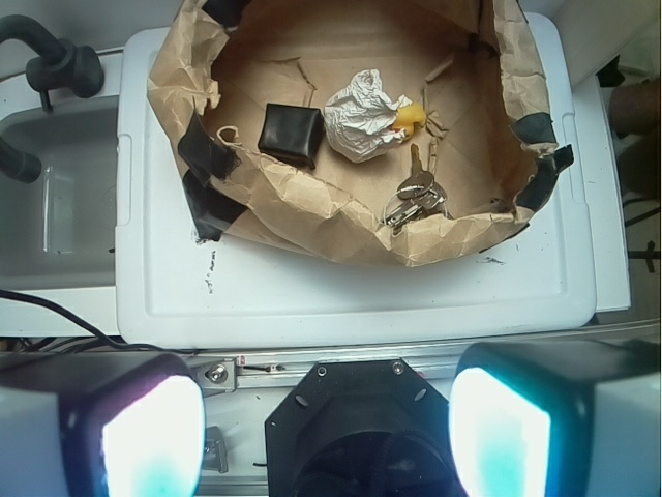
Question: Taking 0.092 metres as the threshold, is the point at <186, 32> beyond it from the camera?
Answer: Yes.

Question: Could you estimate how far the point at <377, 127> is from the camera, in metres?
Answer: 0.248 metres.

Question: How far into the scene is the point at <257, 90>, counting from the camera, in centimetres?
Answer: 30.7 centimetres.

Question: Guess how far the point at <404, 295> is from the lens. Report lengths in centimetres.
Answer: 30.6 centimetres.

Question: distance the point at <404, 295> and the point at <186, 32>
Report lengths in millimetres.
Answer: 259 millimetres.

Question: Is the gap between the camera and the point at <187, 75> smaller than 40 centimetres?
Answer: Yes.

